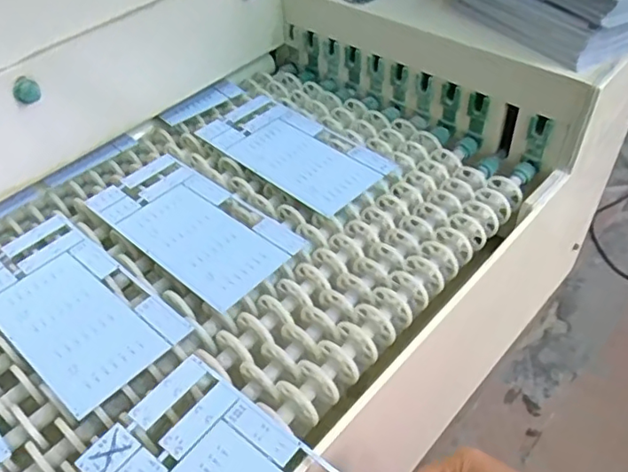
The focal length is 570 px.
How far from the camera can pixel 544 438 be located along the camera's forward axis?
4.318 ft

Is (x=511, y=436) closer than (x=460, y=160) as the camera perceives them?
No

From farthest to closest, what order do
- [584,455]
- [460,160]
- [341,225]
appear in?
1. [584,455]
2. [460,160]
3. [341,225]

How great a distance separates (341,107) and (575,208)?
0.356m

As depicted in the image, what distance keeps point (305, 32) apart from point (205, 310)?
42.7cm

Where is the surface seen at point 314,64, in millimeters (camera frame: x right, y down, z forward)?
(1, -234, 782)

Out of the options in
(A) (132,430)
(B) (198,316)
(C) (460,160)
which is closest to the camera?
(A) (132,430)

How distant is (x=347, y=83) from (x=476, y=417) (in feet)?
3.014

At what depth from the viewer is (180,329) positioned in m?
0.468

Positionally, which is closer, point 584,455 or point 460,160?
point 460,160

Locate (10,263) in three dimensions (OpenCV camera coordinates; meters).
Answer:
(-0.281, 0.026, 0.531)

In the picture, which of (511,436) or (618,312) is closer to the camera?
(511,436)

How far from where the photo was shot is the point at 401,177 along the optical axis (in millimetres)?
611

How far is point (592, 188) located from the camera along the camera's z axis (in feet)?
2.507

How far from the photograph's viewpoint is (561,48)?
55.4 cm

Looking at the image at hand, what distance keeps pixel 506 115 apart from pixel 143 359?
17.39 inches

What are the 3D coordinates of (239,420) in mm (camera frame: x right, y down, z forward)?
(-53, 130, 405)

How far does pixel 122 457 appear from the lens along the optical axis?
1.268 feet

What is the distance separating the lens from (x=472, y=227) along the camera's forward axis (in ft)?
1.786

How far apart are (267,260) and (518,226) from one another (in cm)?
24.5

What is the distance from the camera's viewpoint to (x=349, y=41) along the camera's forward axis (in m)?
0.726

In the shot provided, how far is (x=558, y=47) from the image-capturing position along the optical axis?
55.7 cm

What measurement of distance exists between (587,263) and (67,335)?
1536 millimetres
